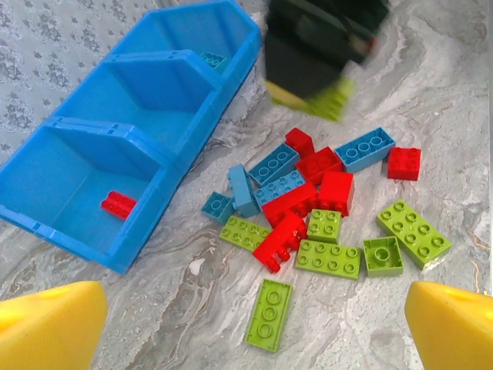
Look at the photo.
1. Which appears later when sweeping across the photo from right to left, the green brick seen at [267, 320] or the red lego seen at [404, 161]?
The green brick.
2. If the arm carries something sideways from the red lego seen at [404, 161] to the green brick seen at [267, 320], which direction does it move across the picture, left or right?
Left.
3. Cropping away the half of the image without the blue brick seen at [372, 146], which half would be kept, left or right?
Right.
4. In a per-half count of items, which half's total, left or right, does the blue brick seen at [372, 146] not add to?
Left.
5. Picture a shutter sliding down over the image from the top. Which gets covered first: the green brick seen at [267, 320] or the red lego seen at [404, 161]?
The red lego.
